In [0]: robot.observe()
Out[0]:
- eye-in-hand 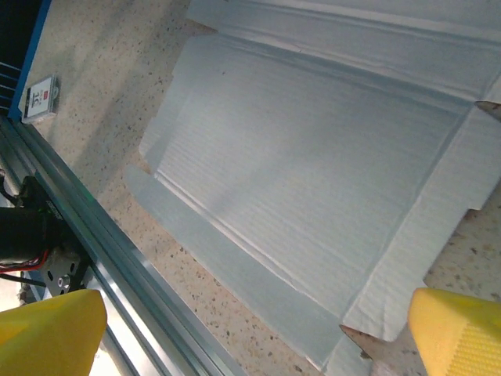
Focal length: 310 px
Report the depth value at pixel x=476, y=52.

The depth is 14.5 centimeters.

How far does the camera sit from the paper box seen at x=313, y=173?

I'd estimate 18.7 centimeters.

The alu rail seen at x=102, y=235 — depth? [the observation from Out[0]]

31.4 centimeters, roughly.

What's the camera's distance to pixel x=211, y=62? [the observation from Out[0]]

About 24.8 centimeters.

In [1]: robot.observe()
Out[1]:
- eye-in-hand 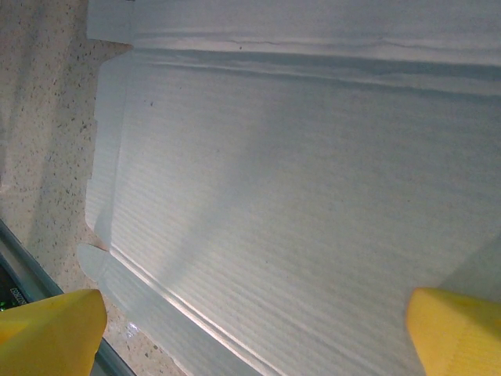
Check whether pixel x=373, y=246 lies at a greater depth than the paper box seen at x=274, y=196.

No

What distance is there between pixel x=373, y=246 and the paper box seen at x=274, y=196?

They're about 4.2 centimeters apart.

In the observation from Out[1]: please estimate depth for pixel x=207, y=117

The depth is 14.5 centimeters.

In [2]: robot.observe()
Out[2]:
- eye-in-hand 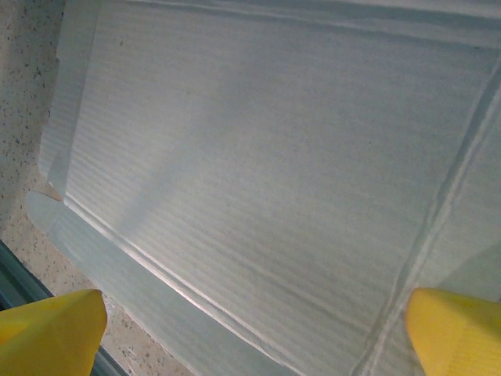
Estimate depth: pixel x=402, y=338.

Approximately 9.6 centimeters.

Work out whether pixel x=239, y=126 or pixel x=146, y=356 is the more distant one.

It's pixel x=146, y=356.

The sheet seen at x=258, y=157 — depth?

12.1 centimeters, roughly.

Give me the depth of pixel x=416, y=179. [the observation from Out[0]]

15.4 centimeters from the camera.

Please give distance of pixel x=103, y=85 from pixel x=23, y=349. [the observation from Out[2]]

14.9 centimeters

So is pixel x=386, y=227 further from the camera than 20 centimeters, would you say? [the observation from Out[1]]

No

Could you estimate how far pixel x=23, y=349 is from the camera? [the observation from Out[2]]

Maybe 6.2 centimeters.

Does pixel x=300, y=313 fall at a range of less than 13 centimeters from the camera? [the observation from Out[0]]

No

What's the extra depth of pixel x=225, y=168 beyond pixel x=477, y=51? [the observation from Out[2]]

About 4.6 centimeters further away.

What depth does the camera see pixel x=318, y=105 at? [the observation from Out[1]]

The depth is 11.1 centimeters.

